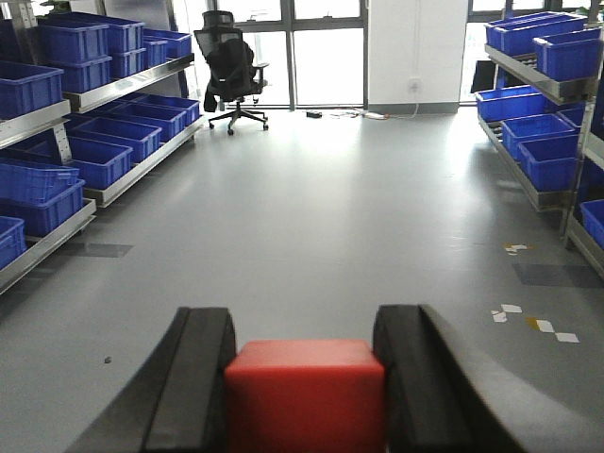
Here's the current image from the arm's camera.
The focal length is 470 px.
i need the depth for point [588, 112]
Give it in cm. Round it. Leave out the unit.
194
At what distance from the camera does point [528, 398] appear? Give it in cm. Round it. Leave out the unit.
7
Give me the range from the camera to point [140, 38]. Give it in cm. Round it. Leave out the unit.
286
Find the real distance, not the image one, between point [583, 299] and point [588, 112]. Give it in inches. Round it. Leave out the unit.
30
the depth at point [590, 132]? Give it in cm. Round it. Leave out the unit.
191
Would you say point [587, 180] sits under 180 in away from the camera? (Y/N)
Y
